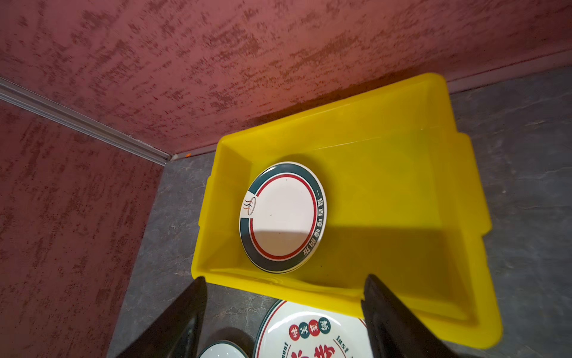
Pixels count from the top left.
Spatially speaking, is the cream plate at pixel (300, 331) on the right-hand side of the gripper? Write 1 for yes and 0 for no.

1

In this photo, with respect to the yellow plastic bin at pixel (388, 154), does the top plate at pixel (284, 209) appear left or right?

left

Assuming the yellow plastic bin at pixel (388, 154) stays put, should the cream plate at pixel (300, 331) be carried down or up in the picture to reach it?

up

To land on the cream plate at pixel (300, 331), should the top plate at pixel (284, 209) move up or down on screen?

down

